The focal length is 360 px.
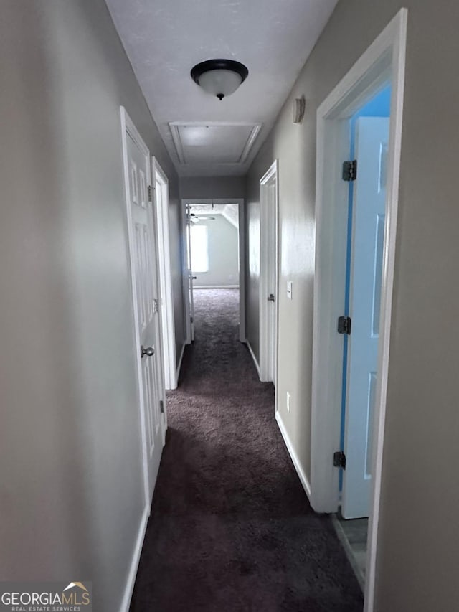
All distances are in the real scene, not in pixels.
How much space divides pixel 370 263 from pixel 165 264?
2.08 metres

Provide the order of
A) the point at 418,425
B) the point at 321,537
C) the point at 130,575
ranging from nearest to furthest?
the point at 418,425 → the point at 130,575 → the point at 321,537

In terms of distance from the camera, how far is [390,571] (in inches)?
44.0

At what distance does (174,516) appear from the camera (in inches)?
76.6

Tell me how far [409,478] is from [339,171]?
1.27 metres

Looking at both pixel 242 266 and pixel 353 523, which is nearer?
pixel 353 523

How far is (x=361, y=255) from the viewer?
5.45ft

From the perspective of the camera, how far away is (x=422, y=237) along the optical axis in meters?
0.90

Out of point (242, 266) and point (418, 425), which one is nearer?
point (418, 425)

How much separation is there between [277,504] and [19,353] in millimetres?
1798

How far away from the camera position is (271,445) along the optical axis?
2592mm

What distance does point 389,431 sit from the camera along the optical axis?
109 cm

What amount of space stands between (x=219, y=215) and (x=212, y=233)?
560 mm

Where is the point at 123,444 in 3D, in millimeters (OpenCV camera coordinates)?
(-432, 565, 1479)

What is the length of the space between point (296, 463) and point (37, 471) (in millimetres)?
1875

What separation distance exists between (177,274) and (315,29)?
3.13 metres

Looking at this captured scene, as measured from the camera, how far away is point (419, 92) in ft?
2.92

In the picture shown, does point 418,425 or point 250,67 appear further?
point 250,67

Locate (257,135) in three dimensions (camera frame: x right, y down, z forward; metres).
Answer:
(0.23, -1.42, 3.04)

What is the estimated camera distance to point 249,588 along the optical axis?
1.52m

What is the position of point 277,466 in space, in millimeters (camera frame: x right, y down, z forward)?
(308, 1038, 2342)

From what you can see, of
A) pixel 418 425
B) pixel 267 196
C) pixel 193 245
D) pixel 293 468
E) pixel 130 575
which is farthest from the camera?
pixel 193 245

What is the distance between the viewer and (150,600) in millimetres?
1477
